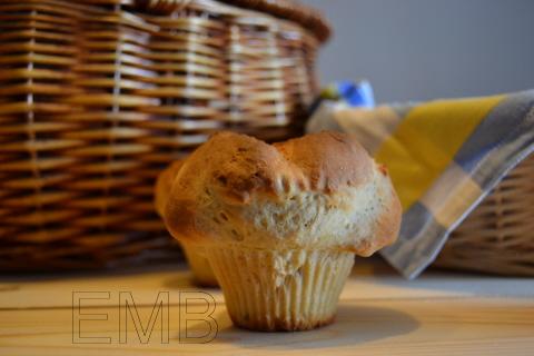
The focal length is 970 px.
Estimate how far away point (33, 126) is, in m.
0.469
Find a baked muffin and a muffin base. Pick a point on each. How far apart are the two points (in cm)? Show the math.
Baked muffin: pixel (282, 221), depth ≈ 35.1 cm
Muffin base: pixel (280, 286), depth ≈ 37.1 cm
Offset in the image plane ≈ 2.6 cm
Depth offset = 37.1 - 35.1 = 2.0 cm
Distance = √(offset in the image plane² + depth offset²) = √(2.6² + 2.0²) = 3.3 cm
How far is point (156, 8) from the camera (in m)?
0.488
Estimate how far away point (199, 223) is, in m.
0.358
